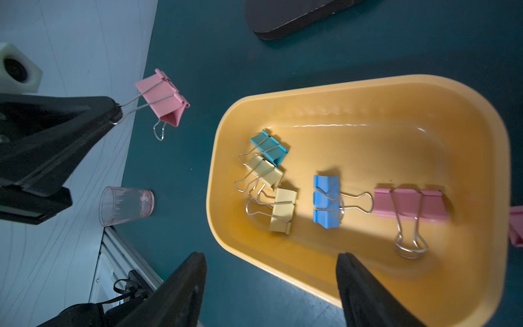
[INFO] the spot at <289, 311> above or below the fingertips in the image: below
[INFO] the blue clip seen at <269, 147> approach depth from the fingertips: 0.170 m
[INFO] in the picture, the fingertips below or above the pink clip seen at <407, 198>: below
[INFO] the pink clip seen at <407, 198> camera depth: 0.167 m
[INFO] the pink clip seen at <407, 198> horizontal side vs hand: right
